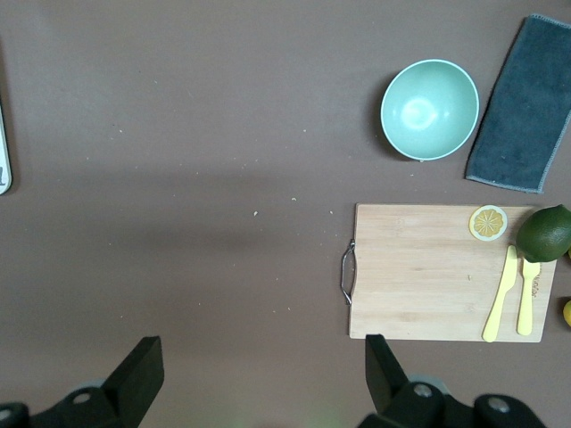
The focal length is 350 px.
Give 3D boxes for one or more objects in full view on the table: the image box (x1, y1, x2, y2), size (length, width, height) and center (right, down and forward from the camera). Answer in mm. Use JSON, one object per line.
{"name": "turquoise bowl", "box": [380, 59, 479, 160], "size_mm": [133, 127, 47], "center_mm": [204, -148, 500]}

